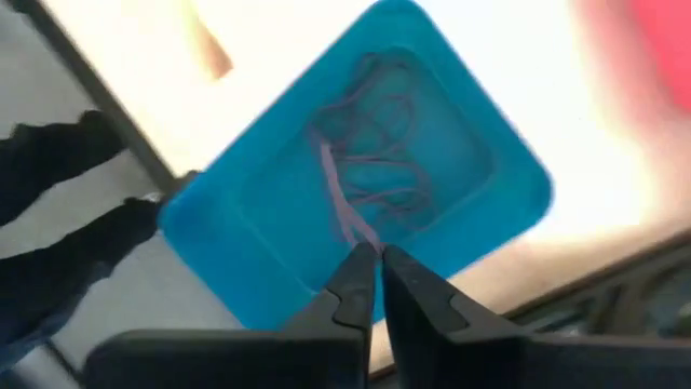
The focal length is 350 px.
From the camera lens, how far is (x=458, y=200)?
0.231m

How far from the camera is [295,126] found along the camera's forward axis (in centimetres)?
23.4

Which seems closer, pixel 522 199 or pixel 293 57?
pixel 522 199

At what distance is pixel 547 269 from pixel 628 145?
90 millimetres

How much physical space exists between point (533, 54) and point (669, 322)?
0.186m

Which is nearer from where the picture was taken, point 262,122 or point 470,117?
point 262,122

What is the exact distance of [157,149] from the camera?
10.35 inches

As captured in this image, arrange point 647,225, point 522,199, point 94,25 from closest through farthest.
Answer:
point 522,199 < point 647,225 < point 94,25

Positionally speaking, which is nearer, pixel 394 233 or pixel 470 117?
pixel 470 117

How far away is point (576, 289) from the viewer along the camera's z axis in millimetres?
227

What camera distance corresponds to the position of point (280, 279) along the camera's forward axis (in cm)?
26.0

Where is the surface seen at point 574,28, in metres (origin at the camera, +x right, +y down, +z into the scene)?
(0.128, -0.094, 0.194)

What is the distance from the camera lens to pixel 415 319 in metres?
0.071

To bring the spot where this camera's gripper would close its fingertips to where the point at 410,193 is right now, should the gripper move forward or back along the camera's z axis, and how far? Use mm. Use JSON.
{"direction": "forward", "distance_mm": 126}

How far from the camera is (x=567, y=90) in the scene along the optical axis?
0.203 meters

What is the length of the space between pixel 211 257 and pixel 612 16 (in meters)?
0.269

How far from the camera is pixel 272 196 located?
0.255 meters

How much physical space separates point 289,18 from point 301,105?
0.062m

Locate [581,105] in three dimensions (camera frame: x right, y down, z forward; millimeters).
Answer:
(138, -54, 204)

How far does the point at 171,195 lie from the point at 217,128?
0.221 ft

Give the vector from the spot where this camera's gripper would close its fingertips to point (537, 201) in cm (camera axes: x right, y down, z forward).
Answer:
(8.0, -1.6, 5.7)

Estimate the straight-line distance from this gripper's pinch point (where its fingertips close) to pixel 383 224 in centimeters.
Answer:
13.7

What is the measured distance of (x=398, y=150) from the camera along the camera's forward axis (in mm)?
229

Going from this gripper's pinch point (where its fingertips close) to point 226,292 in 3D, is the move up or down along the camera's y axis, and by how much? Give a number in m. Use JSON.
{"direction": "down", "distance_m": 0.039}

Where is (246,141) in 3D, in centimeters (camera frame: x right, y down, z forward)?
(-5.4, -3.0, 19.0)

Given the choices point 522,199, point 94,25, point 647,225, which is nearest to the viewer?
point 522,199

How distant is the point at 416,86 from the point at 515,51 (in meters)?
0.060
